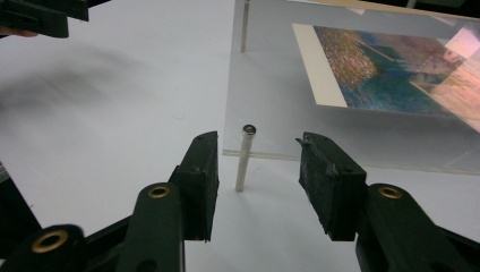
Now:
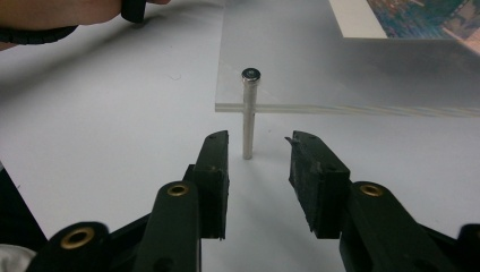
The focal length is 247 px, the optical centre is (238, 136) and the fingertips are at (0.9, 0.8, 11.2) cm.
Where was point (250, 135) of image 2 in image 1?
[243, 173]
